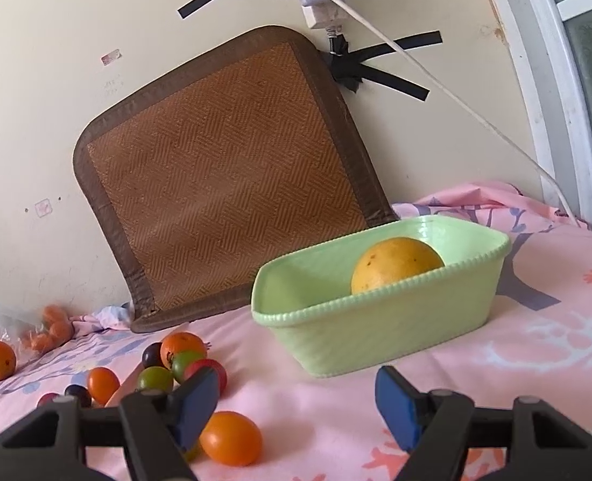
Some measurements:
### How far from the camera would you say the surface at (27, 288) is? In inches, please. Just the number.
23.4

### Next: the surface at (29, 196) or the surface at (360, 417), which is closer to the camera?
surface at (360, 417)

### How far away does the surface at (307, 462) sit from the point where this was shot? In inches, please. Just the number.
6.7

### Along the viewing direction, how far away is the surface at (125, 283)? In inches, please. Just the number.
22.9

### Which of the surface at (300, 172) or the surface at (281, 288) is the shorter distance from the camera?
surface at (281, 288)

